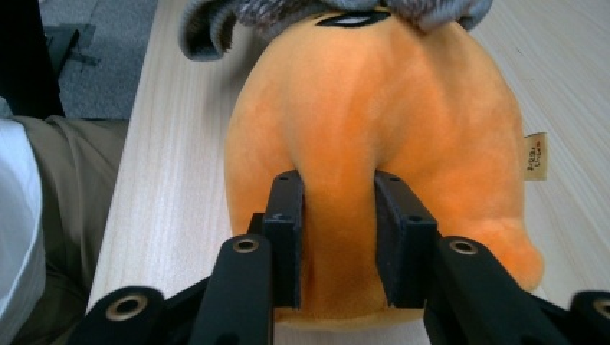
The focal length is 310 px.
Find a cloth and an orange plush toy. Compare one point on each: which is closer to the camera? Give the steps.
Cloth: pixel (76, 145), depth ≈ 26.1 cm
Orange plush toy: pixel (373, 95), depth ≈ 8.6 cm
Depths: 8.6 < 26.1
Closer: orange plush toy
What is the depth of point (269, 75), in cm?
9.7
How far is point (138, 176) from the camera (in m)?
0.172
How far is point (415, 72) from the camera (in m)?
0.091
